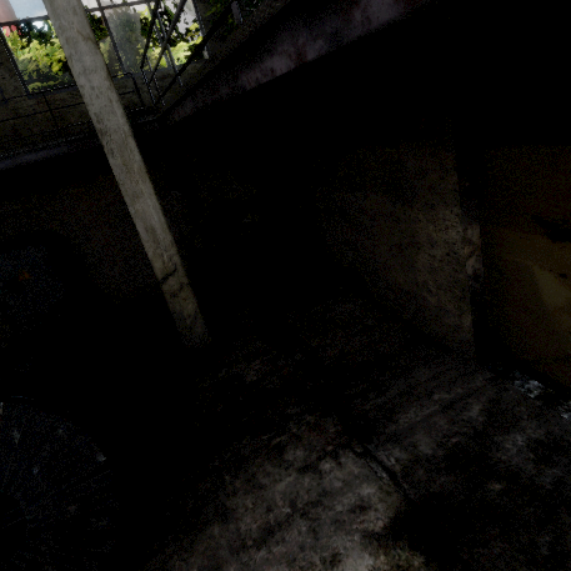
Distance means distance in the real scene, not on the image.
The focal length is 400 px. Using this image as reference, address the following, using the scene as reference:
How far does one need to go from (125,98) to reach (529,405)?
29.1 feet

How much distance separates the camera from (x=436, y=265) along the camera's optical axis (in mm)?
5225

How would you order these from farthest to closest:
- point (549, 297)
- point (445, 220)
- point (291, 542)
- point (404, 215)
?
point (404, 215)
point (445, 220)
point (549, 297)
point (291, 542)

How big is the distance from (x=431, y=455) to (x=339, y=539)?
126 cm

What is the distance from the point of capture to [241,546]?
4013 mm

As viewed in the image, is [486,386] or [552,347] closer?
[552,347]

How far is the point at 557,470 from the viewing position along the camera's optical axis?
3.78 metres

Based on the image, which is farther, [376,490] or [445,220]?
[445,220]

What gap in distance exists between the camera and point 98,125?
5.66 meters

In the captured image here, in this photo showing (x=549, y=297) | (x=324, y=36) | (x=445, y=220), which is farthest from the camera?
(x=445, y=220)

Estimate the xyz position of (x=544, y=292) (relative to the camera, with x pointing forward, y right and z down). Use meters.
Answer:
(4.20, 2.78, 0.06)

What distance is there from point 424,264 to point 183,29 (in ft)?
245

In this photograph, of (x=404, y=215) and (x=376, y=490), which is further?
(x=404, y=215)

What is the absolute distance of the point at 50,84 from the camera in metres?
11.9

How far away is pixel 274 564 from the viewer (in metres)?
3.78

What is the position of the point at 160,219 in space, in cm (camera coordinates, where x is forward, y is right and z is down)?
(637, -197, -108)

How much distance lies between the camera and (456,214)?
4487mm

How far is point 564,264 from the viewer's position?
12.6ft

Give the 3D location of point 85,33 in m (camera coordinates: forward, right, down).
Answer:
(5.26, -2.69, -3.43)

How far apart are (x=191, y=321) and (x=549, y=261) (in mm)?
5390

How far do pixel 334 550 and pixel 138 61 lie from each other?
45.5ft

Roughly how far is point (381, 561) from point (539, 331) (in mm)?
2905

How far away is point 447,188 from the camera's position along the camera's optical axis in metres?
4.45
